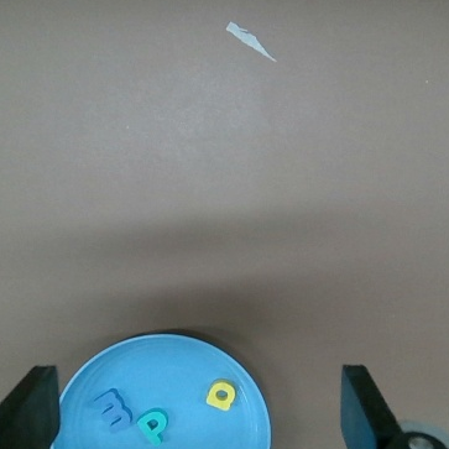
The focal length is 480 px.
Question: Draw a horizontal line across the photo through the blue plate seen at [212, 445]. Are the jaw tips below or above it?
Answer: above

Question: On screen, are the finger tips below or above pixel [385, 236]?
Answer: below

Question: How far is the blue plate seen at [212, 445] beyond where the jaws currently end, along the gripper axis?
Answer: 27.1 centimetres

